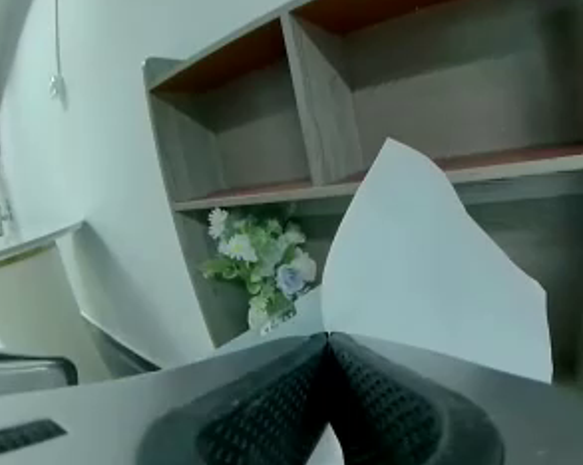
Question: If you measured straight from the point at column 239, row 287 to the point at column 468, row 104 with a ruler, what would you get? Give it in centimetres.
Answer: ~53.8 cm

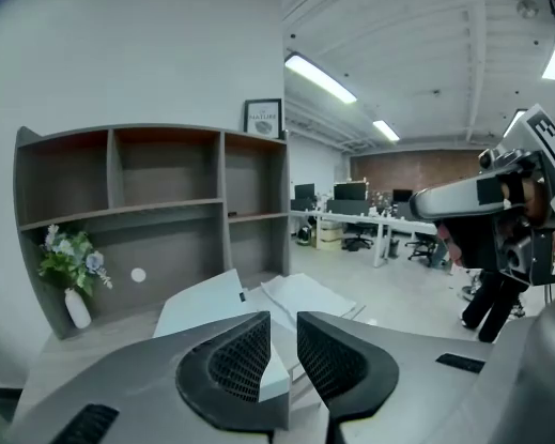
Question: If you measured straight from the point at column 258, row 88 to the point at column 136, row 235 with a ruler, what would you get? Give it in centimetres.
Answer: ~77.4 cm

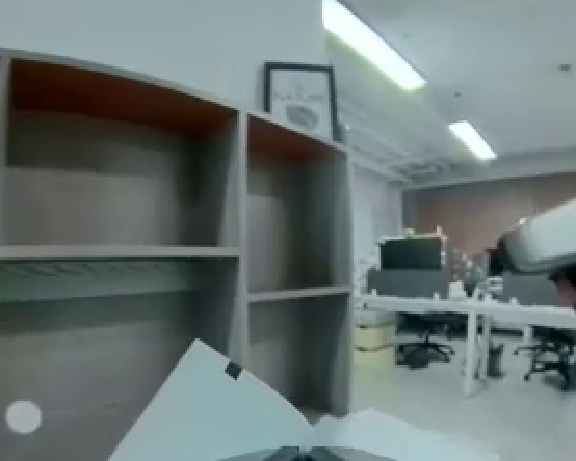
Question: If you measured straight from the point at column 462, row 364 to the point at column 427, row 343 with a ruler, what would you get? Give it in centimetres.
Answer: ~44.8 cm

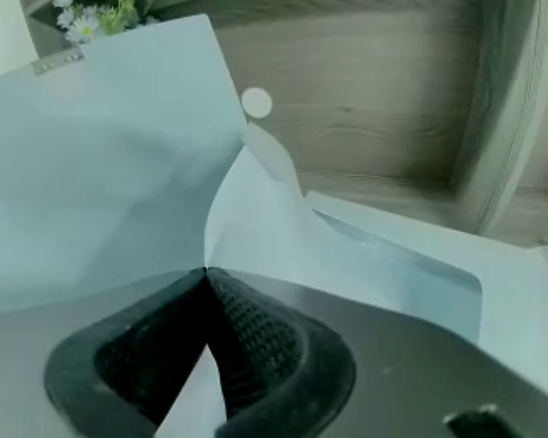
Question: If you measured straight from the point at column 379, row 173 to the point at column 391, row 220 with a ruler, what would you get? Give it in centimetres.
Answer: ~15.9 cm

